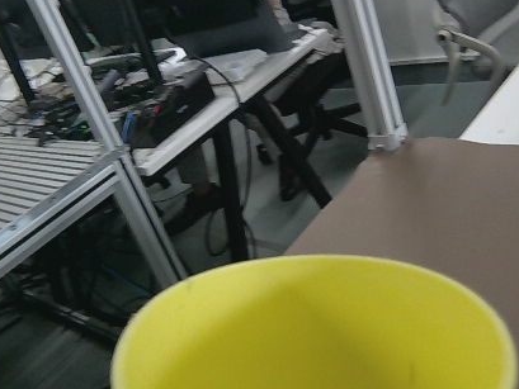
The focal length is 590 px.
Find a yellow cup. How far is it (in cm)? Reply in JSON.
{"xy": [310, 352], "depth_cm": 15.1}
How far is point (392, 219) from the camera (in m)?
0.631
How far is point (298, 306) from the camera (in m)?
0.152
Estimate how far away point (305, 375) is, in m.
0.152
